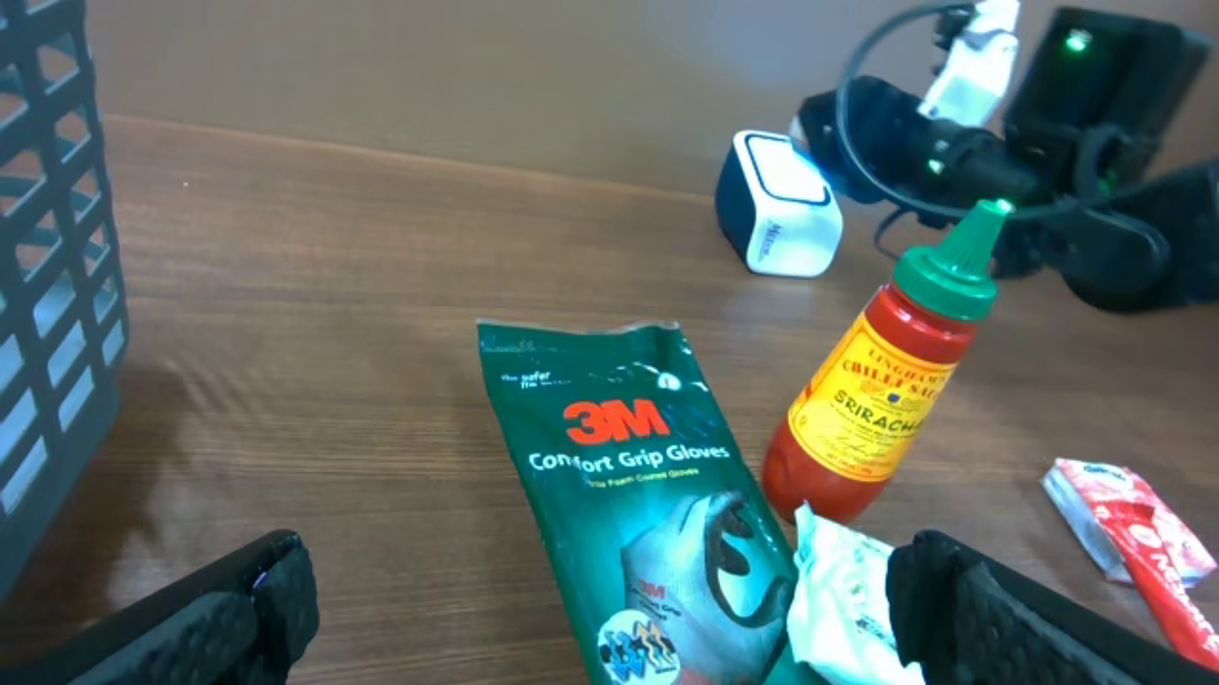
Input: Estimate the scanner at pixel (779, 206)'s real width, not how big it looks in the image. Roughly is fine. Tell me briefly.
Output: Measured across, the scanner at pixel (779, 206) comes to 0.11 meters.
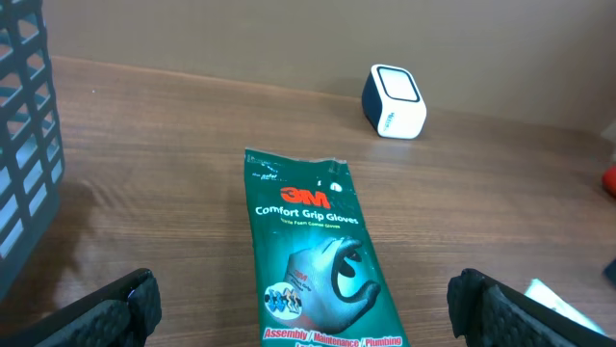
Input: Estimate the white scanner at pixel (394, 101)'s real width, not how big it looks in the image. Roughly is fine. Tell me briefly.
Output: Measured across, the white scanner at pixel (394, 101) comes to 0.11 meters.
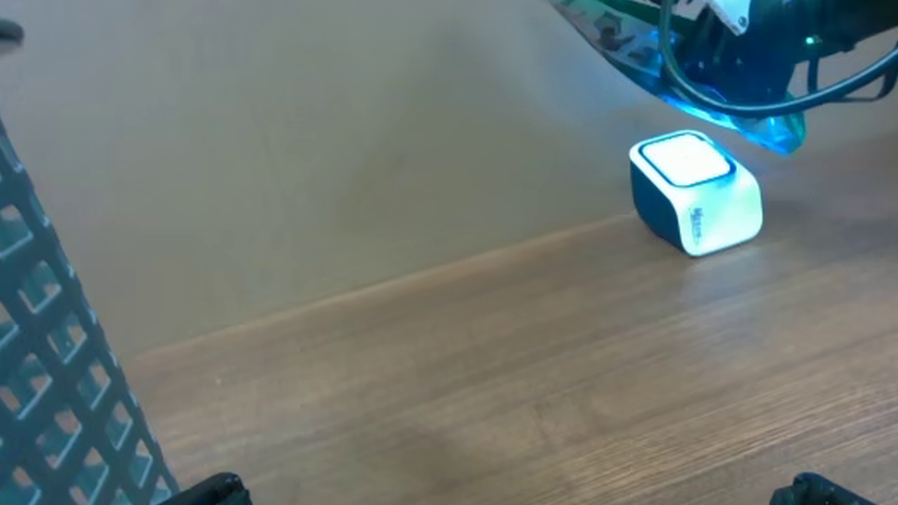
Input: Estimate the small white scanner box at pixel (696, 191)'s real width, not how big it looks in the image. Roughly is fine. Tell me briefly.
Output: Measured across, the small white scanner box at pixel (696, 191) comes to 0.12 meters.
